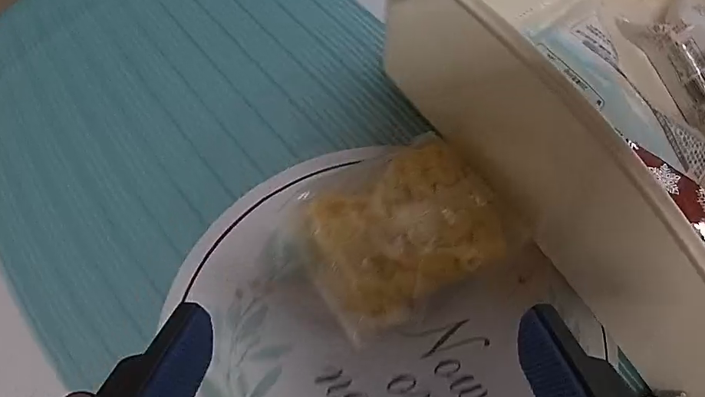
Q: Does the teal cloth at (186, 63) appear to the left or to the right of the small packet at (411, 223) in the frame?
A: Left
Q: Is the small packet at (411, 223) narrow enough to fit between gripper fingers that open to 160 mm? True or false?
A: True
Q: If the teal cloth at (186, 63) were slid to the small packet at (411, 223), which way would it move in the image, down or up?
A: Down
